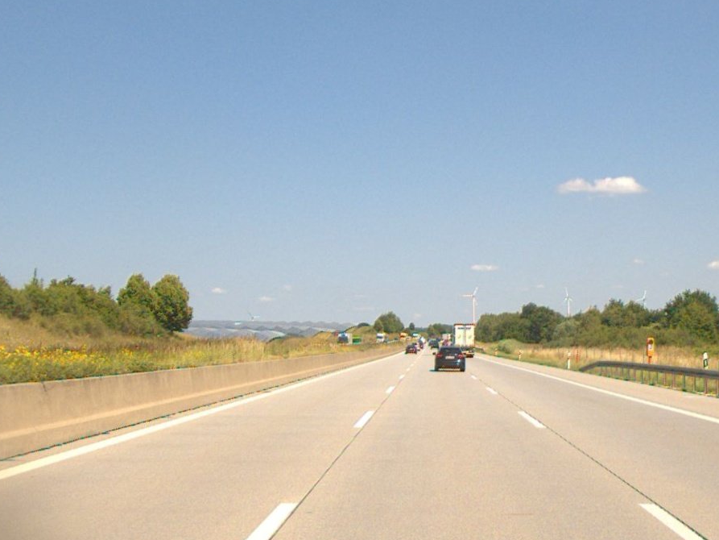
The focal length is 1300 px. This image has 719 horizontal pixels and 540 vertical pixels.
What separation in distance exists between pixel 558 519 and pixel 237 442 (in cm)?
917

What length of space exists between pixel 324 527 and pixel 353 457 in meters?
6.62

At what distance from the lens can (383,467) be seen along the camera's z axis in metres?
16.0

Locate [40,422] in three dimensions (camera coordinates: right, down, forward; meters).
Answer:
(-4.57, 2.10, 19.06)

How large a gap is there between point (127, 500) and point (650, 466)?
267 inches

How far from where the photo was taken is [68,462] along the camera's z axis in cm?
1660

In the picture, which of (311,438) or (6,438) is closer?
(6,438)

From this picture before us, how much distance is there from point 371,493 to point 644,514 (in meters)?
2.97

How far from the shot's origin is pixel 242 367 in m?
39.7

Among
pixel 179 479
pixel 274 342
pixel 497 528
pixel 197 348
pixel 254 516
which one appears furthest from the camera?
pixel 274 342

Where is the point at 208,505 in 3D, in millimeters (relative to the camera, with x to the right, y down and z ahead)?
(-1412, 2115, 12307)

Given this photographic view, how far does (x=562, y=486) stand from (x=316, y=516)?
349 centimetres

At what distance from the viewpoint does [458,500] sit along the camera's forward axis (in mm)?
12621

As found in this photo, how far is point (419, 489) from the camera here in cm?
1362

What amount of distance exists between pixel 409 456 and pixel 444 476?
2.63m

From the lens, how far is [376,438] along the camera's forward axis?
68.8 ft

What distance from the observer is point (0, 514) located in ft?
38.0

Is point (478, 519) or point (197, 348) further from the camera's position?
point (197, 348)

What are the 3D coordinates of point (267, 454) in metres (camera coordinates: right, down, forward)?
(-1.26, 2.41, 17.92)

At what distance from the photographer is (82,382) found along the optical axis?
21.5 metres

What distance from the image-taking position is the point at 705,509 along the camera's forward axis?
11819mm

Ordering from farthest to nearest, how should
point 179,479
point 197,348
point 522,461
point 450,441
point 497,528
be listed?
point 197,348 → point 450,441 → point 522,461 → point 179,479 → point 497,528

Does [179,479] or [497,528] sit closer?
[497,528]
